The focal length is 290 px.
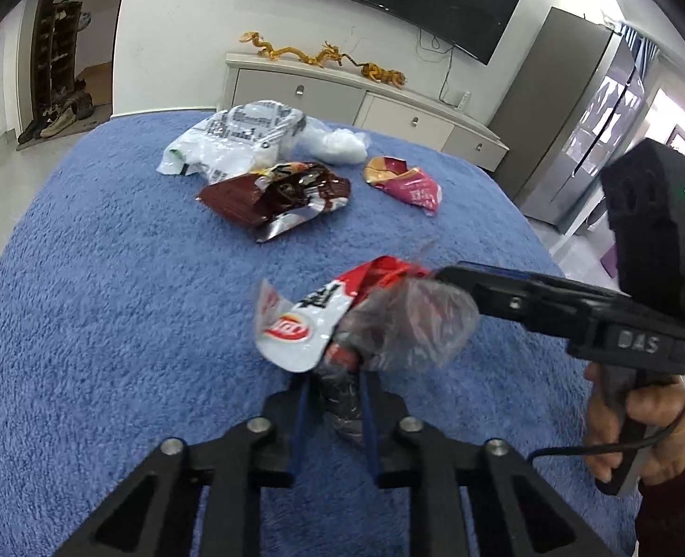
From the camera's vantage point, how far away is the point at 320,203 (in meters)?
0.185

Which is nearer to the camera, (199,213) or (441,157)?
(199,213)

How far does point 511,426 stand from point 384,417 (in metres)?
0.122

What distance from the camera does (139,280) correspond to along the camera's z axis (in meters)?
0.129

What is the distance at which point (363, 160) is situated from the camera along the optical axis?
25.8cm

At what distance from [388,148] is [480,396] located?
11.76 inches

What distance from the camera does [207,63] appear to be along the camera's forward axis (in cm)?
97.6

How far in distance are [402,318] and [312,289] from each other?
6.4 cm

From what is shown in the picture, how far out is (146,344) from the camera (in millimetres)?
110

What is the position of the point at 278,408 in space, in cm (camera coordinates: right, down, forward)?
(-2.1, 4.3, 8.6)

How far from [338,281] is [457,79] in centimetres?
198.6

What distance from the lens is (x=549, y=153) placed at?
4.597 feet

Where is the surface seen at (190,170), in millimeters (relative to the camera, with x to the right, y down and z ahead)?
(-116, -85, 188)

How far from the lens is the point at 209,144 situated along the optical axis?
0.174m

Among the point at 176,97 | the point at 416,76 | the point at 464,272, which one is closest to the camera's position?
the point at 464,272

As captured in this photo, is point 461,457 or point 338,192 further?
point 338,192

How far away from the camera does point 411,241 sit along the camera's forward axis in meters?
0.221

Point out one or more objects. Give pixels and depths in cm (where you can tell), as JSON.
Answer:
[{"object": "dark brown foil bag", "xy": [279, 198], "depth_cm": 16.9}, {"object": "white printed bag", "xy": [235, 133], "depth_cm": 17.7}, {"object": "crumpled clear bag", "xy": [339, 142]}, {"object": "pink snack packet", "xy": [409, 185], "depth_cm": 24.3}, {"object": "blue shag rug", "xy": [105, 307], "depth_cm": 11.2}, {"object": "steel fridge", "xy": [568, 119]}]
